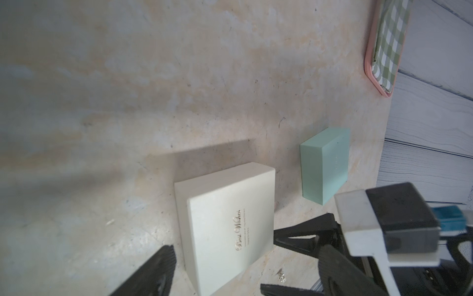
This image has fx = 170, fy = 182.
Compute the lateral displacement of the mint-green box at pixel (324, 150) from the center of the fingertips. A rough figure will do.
right 12 centimeters
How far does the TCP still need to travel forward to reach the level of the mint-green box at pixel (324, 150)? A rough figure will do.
15 centimeters
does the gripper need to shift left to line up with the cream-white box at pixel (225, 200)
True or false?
true
